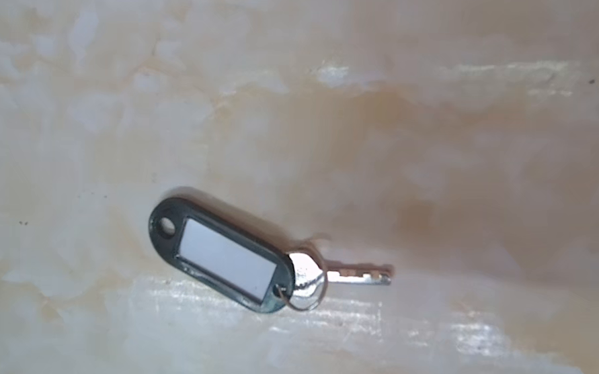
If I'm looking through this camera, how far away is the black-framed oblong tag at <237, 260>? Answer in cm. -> 13.6cm
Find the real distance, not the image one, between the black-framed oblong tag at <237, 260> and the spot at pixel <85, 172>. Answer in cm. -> 5.6cm
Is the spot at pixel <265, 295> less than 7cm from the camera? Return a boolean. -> False
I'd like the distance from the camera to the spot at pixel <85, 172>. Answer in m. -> 0.140m
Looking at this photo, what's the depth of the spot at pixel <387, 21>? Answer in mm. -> 113mm
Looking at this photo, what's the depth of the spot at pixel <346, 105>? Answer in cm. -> 12.0cm
